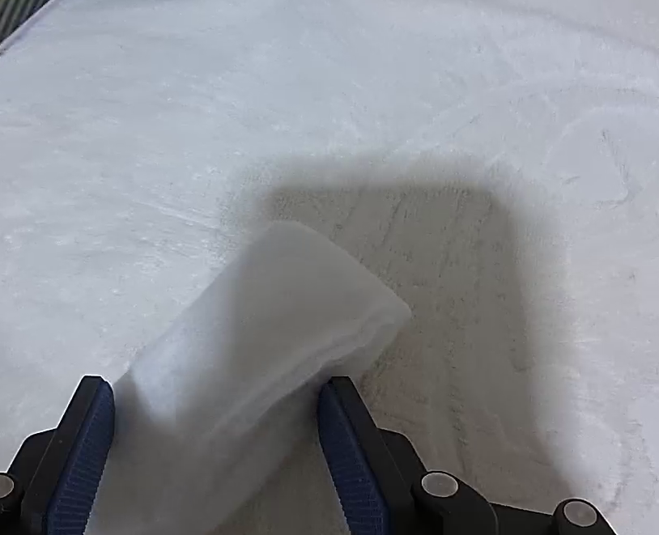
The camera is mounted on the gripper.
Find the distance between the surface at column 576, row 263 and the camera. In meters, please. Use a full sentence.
In camera coordinates, the surface at column 576, row 263 has a depth of 0.145m.
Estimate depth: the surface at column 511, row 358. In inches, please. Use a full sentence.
Along the camera's viewing axis, the surface at column 511, row 358 is 5.2in out.
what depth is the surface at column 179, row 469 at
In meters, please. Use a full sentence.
The surface at column 179, row 469 appears at a camera distance of 0.107m.
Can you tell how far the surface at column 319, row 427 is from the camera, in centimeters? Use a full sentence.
From the viewpoint of this photo, the surface at column 319, row 427 is 11.9cm away.
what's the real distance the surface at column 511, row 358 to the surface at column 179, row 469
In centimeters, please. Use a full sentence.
The surface at column 179, row 469 lies at a distance from the surface at column 511, row 358 of about 9.2cm.
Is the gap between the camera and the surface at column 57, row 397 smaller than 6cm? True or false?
False
